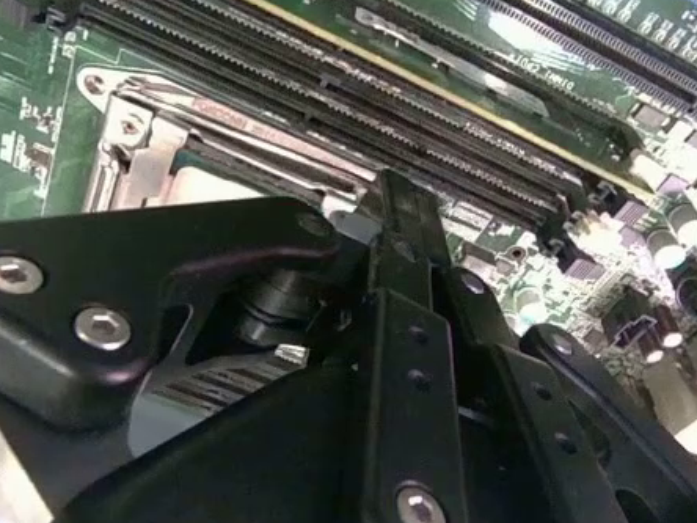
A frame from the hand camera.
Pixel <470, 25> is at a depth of 145 mm.
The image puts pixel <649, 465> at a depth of 99 mm.
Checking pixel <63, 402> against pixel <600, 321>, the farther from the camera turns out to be pixel <600, 321>.
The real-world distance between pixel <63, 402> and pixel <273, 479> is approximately 24 mm.
